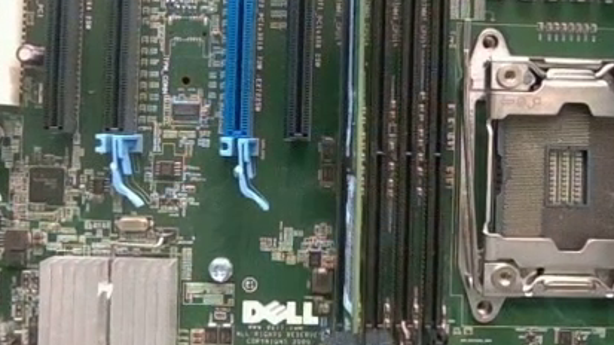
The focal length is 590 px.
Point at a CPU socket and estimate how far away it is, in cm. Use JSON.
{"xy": [570, 207], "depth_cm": 20.8}
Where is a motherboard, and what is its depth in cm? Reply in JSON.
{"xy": [421, 58], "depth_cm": 20.8}
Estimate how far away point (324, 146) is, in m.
0.209
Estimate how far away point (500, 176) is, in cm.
20.7
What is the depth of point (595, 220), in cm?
20.9
